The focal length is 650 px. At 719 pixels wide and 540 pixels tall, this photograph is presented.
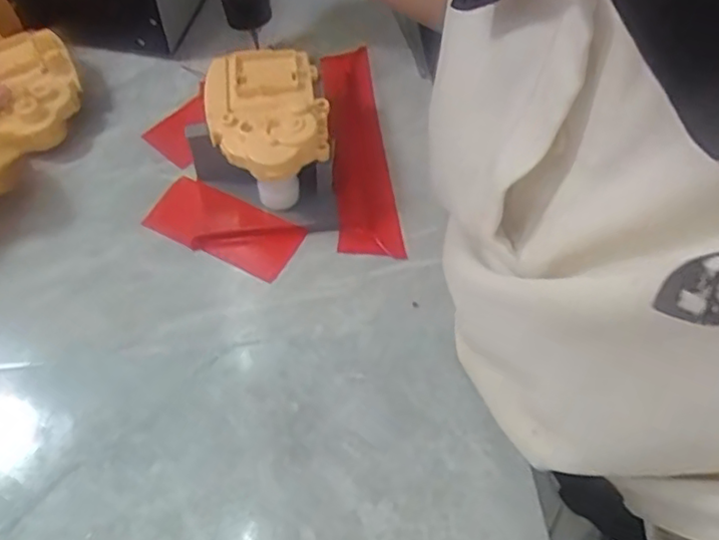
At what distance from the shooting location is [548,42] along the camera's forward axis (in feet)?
0.725

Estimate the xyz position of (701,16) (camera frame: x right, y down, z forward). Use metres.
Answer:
(0.081, -0.060, 0.158)

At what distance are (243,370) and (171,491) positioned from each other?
0.246 feet

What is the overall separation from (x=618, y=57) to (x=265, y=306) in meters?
0.256

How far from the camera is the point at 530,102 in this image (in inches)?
9.09

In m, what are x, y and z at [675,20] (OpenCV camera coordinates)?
(0.077, -0.061, 0.161)

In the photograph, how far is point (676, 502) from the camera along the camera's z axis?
279mm

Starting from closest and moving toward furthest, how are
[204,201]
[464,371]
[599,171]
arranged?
[599,171]
[464,371]
[204,201]

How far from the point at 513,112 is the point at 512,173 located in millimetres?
24

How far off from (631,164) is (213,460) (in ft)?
0.830

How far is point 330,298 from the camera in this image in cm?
40.0

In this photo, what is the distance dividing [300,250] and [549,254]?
207 mm

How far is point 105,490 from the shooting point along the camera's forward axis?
0.335m

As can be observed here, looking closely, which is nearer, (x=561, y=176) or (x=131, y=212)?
(x=561, y=176)

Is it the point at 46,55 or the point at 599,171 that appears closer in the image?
the point at 599,171

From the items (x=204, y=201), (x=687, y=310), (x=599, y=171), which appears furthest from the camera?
(x=204, y=201)

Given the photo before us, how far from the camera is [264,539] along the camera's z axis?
324 mm

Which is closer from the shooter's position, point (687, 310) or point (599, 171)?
point (687, 310)

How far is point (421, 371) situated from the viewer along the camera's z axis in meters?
0.374

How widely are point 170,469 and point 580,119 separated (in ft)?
0.862

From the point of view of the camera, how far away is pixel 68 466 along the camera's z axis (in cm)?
34.1

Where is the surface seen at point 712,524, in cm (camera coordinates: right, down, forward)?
(14.3, 10.3, 26.9)

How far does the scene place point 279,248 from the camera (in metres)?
0.416
